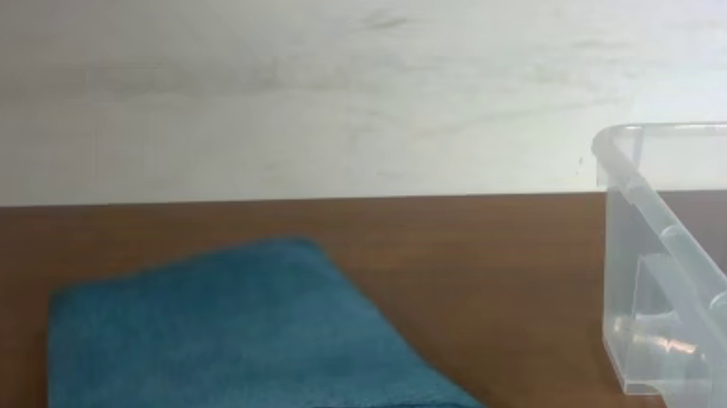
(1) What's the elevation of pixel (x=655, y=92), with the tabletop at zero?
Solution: approximately 3.9in
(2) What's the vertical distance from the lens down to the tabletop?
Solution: approximately 9.8in
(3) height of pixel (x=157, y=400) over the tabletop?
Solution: approximately 2.4in
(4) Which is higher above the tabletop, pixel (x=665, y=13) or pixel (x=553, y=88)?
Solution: pixel (x=665, y=13)
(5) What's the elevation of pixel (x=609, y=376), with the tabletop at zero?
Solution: approximately 0.0in
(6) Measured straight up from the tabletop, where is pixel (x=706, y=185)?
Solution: approximately 4.1in
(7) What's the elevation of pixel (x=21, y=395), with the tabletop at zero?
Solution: approximately 0.0in
